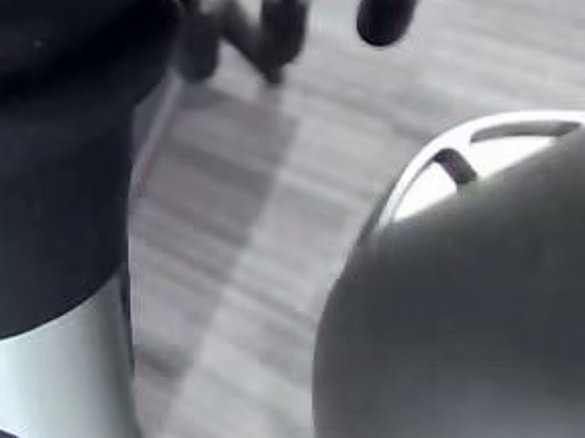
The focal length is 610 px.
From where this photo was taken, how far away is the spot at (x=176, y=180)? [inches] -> 27.5 inches
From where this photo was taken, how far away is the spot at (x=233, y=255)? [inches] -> 26.2 inches
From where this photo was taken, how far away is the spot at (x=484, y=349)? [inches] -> 3.6 inches
